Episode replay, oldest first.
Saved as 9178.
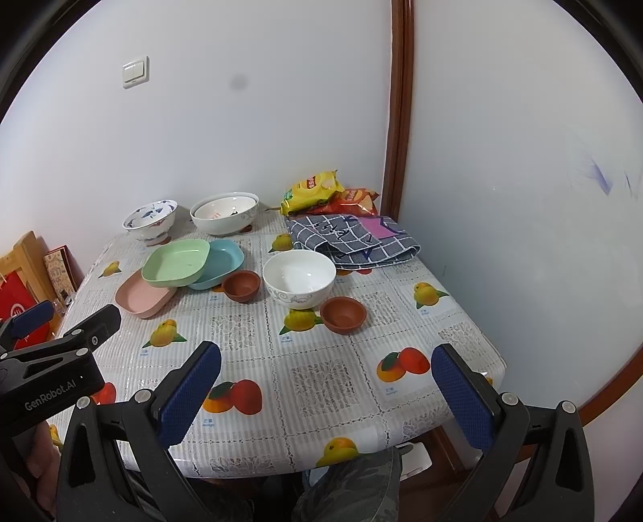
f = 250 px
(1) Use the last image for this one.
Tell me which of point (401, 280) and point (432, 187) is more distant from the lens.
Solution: point (432, 187)
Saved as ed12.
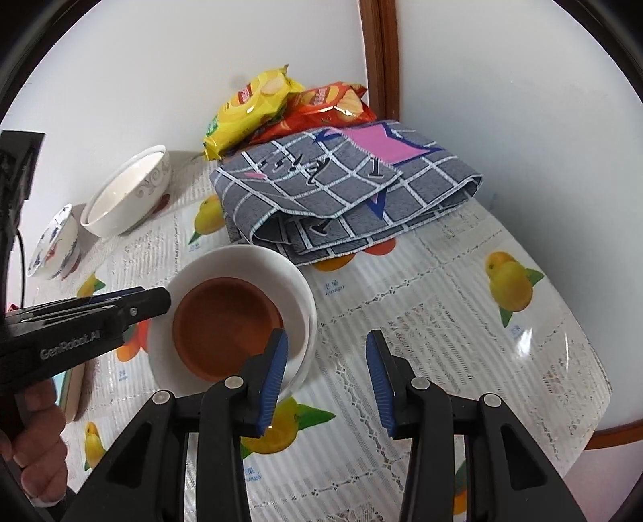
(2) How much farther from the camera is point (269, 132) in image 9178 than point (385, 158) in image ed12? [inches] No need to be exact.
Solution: 15 inches
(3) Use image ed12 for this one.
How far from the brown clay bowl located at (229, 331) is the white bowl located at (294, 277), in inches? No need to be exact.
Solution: ~2 inches
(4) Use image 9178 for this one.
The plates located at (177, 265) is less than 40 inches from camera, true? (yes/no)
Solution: yes
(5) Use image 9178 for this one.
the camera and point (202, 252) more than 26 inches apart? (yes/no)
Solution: no
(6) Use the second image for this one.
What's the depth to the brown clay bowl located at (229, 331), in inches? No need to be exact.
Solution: ~6 inches
